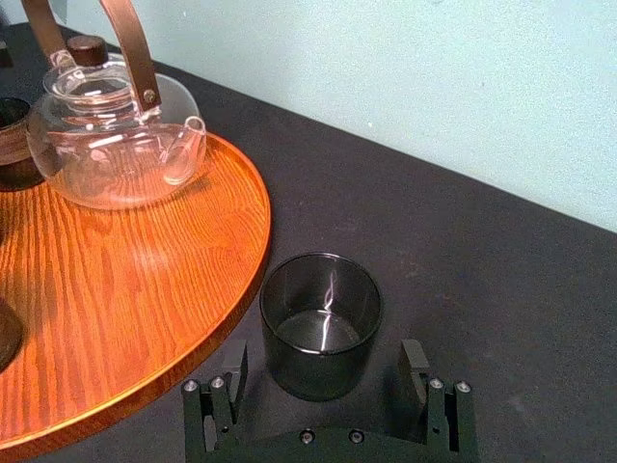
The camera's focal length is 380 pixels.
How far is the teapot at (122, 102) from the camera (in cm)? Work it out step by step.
True size ≈ 12.8 cm
Edge pixels: (34, 105), (194, 101)
Apparent size = √((194 − 34)² + (105 − 101)²) = 160 px
Distance = focal length × true size ÷ apparent size = 380 × 12.8 ÷ 160 = 30.4 cm
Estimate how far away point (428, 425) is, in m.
0.142
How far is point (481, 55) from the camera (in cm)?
31.5
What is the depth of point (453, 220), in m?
0.328
